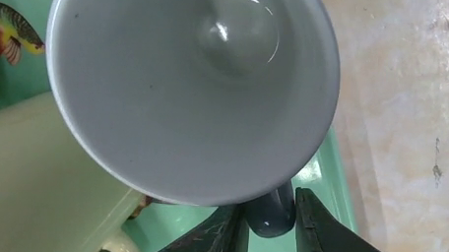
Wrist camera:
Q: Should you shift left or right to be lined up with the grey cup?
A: Confirmed: left.
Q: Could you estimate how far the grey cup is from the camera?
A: Somewhere near 12.7cm.
